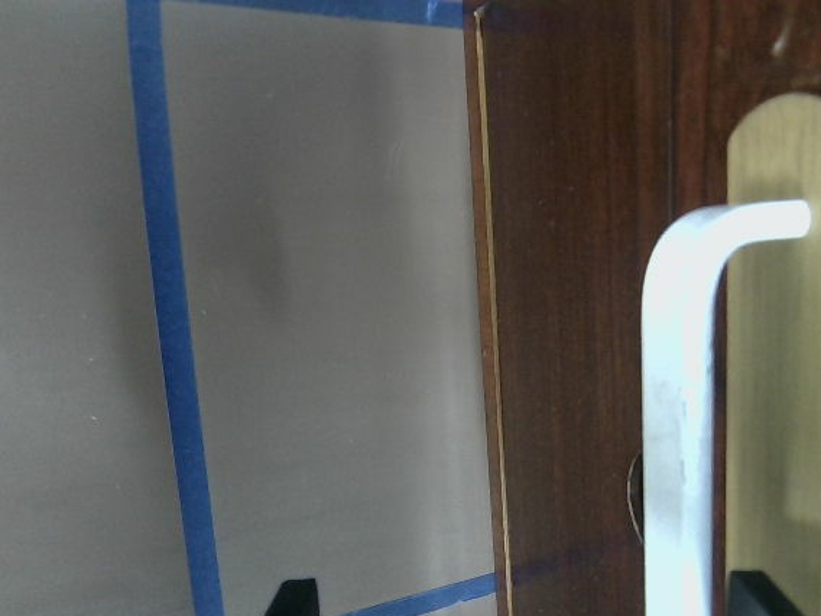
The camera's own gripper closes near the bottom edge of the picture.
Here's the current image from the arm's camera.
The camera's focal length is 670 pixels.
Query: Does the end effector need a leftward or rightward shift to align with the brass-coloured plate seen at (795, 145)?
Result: right
